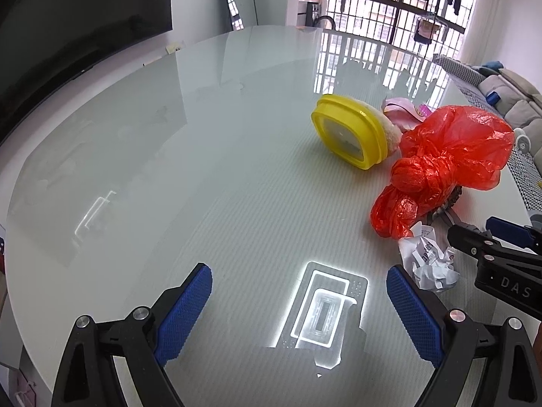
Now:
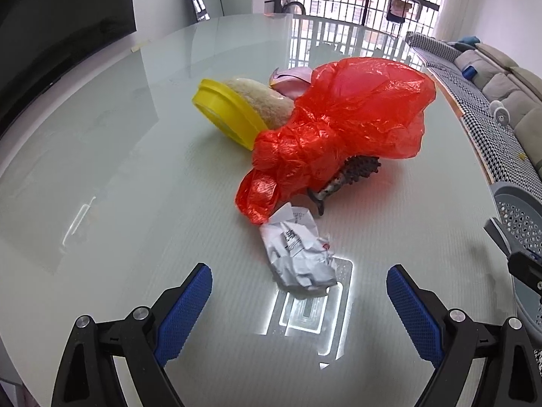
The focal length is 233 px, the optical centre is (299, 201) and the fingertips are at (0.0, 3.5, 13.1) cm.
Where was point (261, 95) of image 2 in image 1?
[381, 120]
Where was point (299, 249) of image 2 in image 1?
[434, 259]
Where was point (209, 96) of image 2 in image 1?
[343, 112]
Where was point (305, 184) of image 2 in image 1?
[434, 207]
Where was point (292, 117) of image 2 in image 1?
[420, 148]
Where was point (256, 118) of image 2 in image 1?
[383, 142]
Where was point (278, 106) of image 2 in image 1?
[393, 133]
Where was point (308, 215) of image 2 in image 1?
[433, 232]
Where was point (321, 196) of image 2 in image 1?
[434, 217]
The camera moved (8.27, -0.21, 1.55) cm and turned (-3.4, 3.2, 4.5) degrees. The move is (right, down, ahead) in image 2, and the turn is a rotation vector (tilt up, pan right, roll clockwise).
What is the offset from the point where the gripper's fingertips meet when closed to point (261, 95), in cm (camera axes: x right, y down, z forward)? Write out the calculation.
In image 1: (381, 120)
Lens distortion: too large to triangulate
Depth by eye ≈ 16.7 cm
Right of the camera ≈ -3.0 cm
Down from the camera ≈ -8.3 cm
From the fingertips = (right, down, depth) - fingertips = (-3.0, -8.3, 16.7) - (0.0, 3.5, 13.1) = (-3.0, -11.8, 3.6) cm
Between the fingers? no
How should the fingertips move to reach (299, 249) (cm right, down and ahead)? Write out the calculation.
In image 1: (434, 259)
Lens distortion: too large to triangulate
Depth by eye ≈ 12.2 cm
Right of the camera = (x - centre x) · depth / focal length = (299 - 299) · 12.2 / 233 = 0.0 cm
Down from the camera = (y - centre y) · depth / focal length = (249 - 201) · 12.2 / 233 = 2.5 cm
From the fingertips = (right, down, depth) - fingertips = (0.0, 2.5, 12.2) - (0.0, 3.5, 13.1) = (0.0, -1.0, -0.9) cm
Between the fingers? maybe
